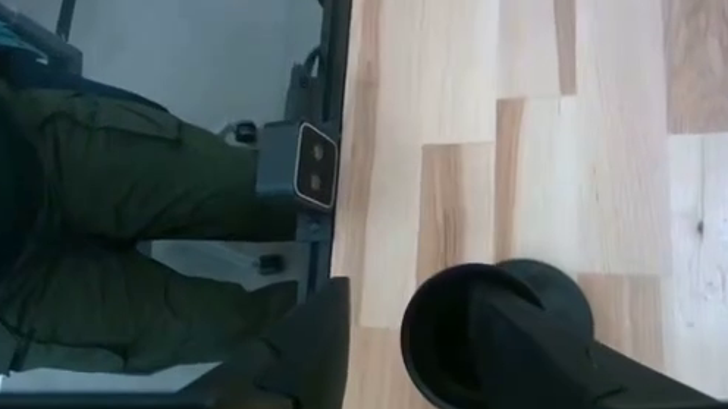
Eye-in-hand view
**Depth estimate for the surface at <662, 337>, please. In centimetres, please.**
22.0

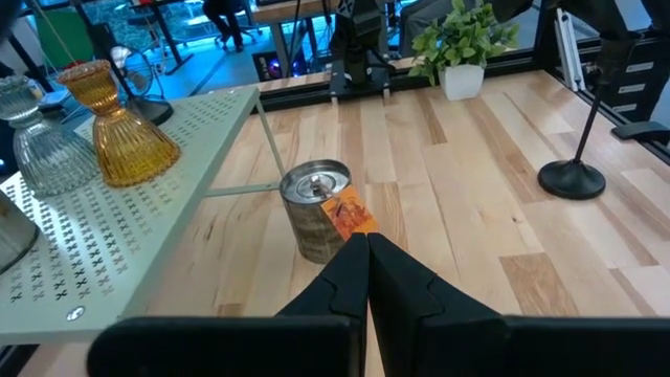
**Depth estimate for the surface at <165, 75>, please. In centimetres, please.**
382.2

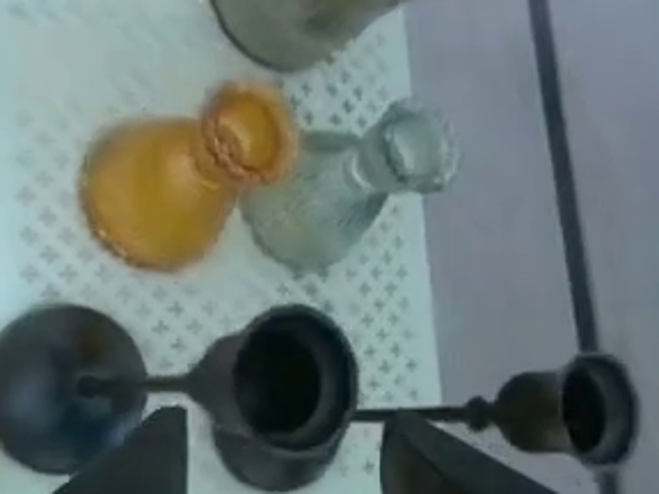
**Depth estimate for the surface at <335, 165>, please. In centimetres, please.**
32.7

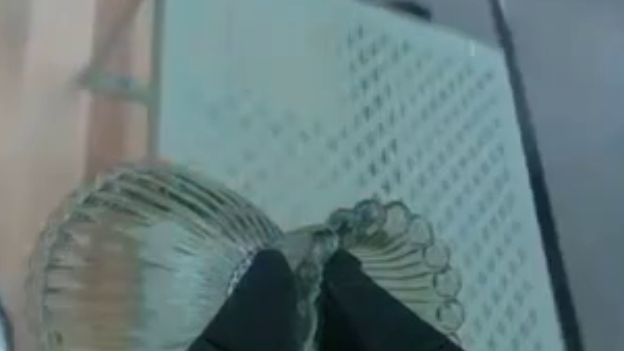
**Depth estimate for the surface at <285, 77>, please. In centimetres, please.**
32.6

